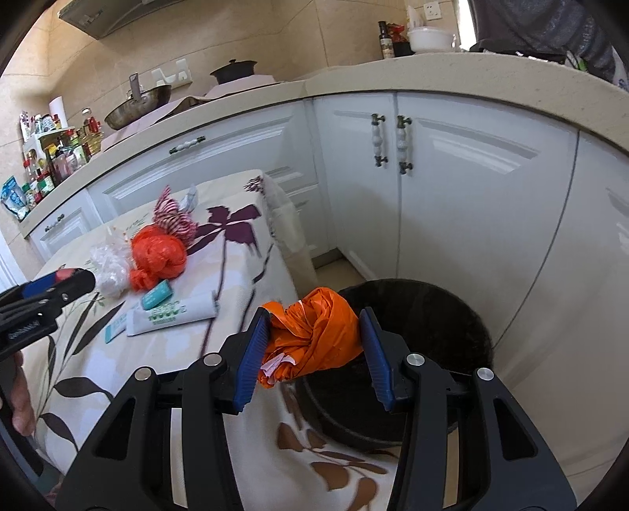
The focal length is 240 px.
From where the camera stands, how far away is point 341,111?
1.880 ft

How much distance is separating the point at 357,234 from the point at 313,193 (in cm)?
23.1

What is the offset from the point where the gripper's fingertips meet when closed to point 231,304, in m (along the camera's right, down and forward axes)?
(-0.063, 0.001, 0.041)

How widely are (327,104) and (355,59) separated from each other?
12.88 inches

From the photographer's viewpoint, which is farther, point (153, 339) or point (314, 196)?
point (314, 196)

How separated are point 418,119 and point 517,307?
0.37 m

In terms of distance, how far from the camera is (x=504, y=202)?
0.883ft

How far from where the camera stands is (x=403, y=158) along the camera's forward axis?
0.42 m

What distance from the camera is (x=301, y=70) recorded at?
0.87 m

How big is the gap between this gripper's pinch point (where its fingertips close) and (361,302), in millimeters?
290

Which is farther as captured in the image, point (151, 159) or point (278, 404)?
point (151, 159)

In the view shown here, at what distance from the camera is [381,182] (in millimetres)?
557

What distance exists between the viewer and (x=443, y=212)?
1.326ft

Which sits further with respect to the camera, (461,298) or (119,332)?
(461,298)

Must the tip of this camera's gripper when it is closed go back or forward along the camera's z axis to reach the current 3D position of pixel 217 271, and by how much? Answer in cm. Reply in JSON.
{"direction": "forward", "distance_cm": 7.4}

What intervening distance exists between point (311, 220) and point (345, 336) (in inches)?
33.70

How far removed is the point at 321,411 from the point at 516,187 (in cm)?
38.6

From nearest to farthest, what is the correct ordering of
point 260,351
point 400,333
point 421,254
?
point 260,351 < point 400,333 < point 421,254

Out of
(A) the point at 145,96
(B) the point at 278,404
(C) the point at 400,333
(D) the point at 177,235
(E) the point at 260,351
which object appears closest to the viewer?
(E) the point at 260,351

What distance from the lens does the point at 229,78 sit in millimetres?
739

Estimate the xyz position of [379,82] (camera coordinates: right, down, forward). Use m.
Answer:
(0.121, -0.324, 0.364)

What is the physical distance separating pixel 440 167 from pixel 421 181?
62 mm

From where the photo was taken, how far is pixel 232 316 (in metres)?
0.16

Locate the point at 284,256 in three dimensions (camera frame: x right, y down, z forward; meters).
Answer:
(-0.070, 0.007, 0.557)

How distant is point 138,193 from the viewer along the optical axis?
0.61m

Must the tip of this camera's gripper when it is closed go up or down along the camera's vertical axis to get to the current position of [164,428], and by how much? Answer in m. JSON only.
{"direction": "down", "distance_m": 0.022}

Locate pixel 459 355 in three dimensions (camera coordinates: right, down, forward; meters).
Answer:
(0.236, 0.165, 0.321)
